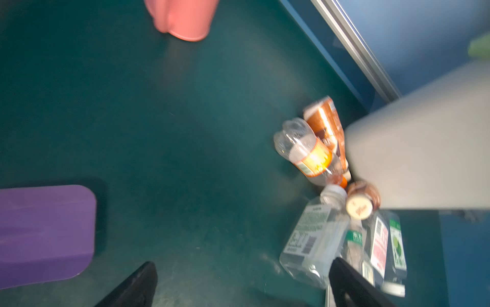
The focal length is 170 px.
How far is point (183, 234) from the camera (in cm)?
20.3
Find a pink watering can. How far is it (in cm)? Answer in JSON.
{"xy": [181, 17], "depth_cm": 22.5}
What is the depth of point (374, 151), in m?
0.34
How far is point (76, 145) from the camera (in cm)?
17.2
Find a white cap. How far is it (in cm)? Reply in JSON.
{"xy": [358, 205], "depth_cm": 25.1}
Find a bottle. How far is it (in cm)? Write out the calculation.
Location: (300, 147)
Opposite edges: (282, 127), (334, 182)
Apparent span = sqrt((334 - 282)**2 + (182 - 127)**2) = 76 px
Physical span ~ 12.9 cm
Distance = focal length * physical span / apparent span = 170 * 12.9 / 76 = 28.9 cm
